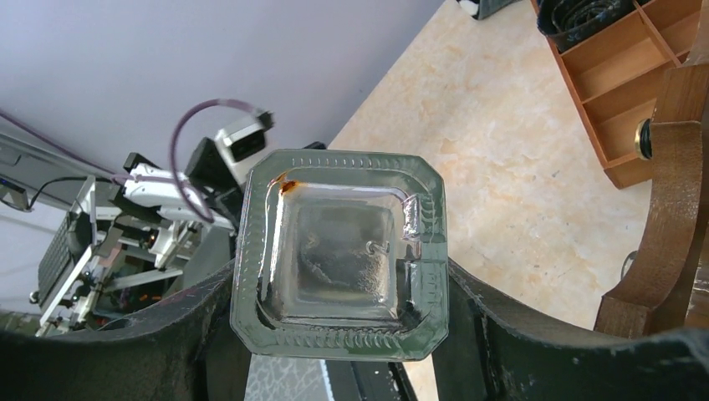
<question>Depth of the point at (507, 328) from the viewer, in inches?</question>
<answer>roughly 2.7 in</answer>
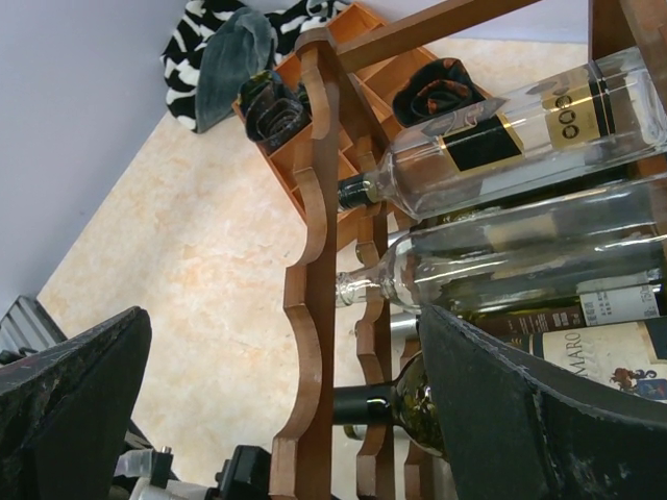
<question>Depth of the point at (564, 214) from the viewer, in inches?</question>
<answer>roughly 13.0 in</answer>
